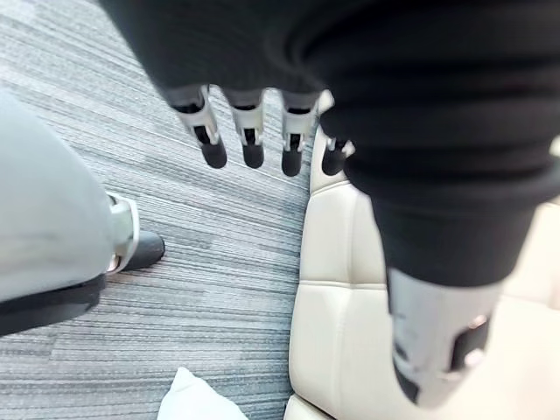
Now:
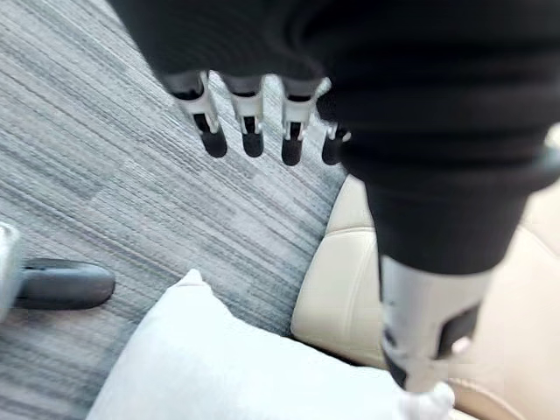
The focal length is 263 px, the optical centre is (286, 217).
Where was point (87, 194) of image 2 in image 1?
[45, 350]
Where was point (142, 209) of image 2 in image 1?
[106, 337]
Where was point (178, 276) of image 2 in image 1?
[169, 380]
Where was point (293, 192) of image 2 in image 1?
[257, 238]
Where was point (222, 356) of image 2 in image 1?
out of view
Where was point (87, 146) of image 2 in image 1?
hidden
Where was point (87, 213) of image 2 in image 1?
[53, 368]
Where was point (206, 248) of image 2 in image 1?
[185, 340]
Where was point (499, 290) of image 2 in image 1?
[463, 386]
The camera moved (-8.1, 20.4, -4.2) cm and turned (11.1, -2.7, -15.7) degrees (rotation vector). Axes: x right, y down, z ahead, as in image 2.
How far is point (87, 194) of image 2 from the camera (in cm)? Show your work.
Same point in image 1: (45, 350)
Lens distortion: small
Corrected for the turn = (45, 350) rotated by (-11.1, 2.7, 15.7) degrees = (10, 336)
Parallax in y = 336 - 194 = 142 px
Pixels from centre = 336 - 217 = 119 px
Depth = (focal length × move down - pixels from centre × move ahead) / parallax = (263 × 20.4 - 119 × (-4.2)) / 142 = (5365.2 - (-499.8)) / 142 = 5865 / 142 = 41.3 cm
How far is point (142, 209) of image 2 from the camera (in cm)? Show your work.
Same point in image 1: (106, 337)
Lens distortion: small
Corrected for the turn = (106, 337) rotated by (-11.1, 2.7, 15.7) degrees = (74, 341)
Parallax in y = 341 - 209 = 132 px
Pixels from centre = 341 - 217 = 124 px
Depth = (focal length × move down - pixels from centre × move ahead) / parallax = (263 × 20.4 - 124 × (-4.2)) / 132 = (5365.2 - (-520.8)) / 132 = 5886 / 132 = 44.6 cm
